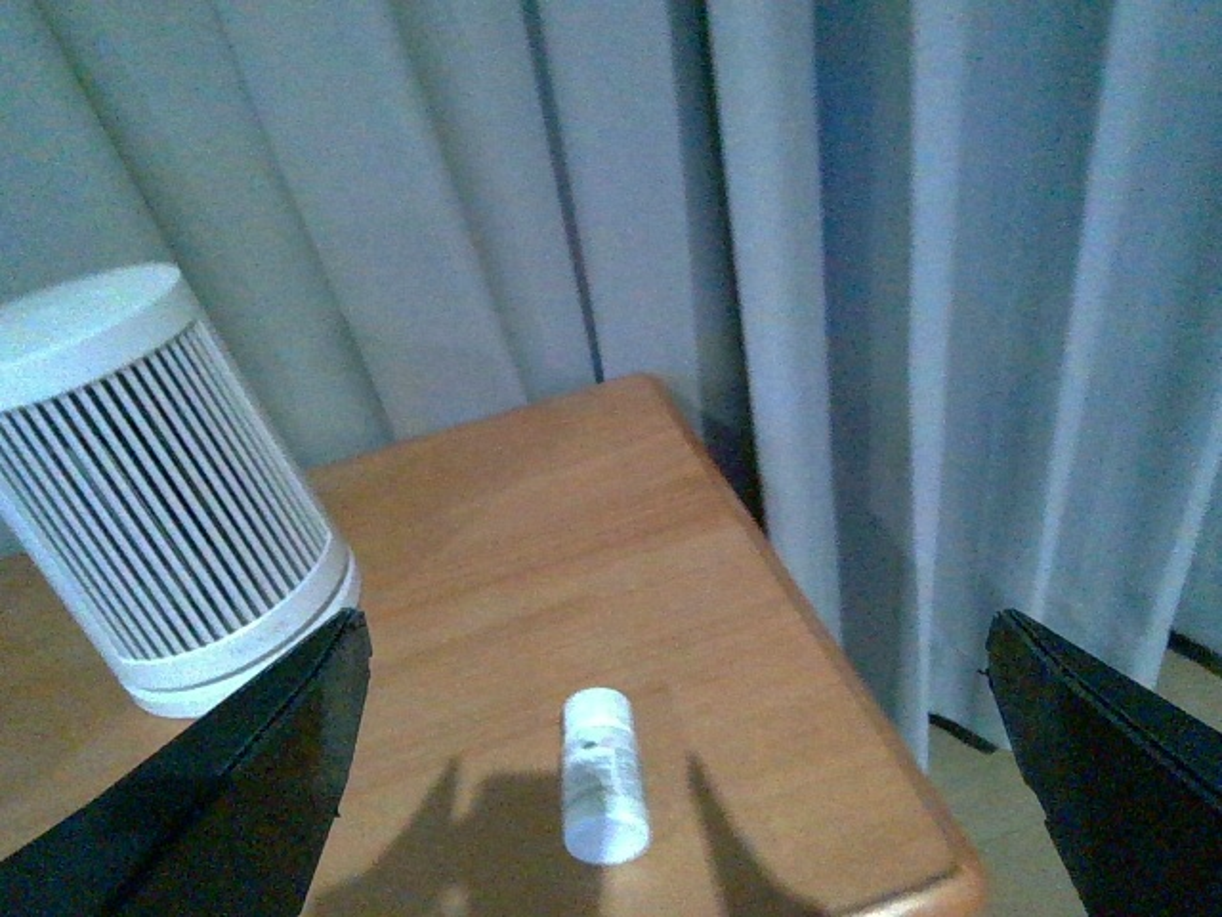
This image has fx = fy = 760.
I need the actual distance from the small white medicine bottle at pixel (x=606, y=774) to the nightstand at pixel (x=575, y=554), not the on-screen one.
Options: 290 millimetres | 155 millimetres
155 millimetres
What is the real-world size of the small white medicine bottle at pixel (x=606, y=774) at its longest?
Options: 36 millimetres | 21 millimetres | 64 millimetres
64 millimetres
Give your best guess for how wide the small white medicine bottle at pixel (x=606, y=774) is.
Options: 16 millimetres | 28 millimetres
28 millimetres
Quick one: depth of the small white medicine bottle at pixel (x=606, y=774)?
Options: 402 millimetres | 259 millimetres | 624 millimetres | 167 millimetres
259 millimetres
